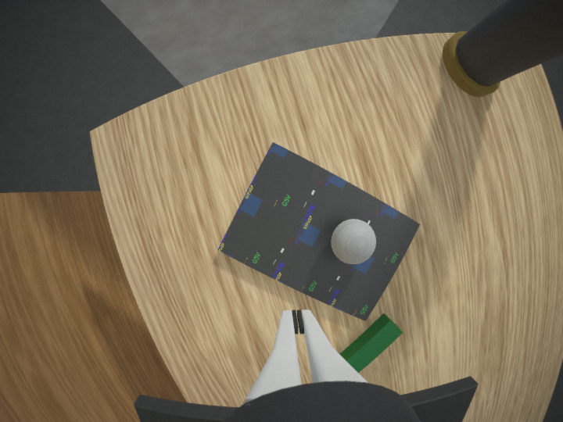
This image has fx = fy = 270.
Tell me which of the block @ (371, 343) and the surface at (98, 104) is more distant from the lens.
=> the surface at (98, 104)
depth of the book @ (303, 227)
=> ~27.3 cm
Depth-wise, which is further back, the surface at (32, 73) or the ball @ (353, 241)?
=> the surface at (32, 73)
Which is the more faraway one, the surface at (153, 8) or the surface at (246, 127)?
=> the surface at (153, 8)
What depth does the camera see the surface at (444, 327) at?
=> ~29.2 cm
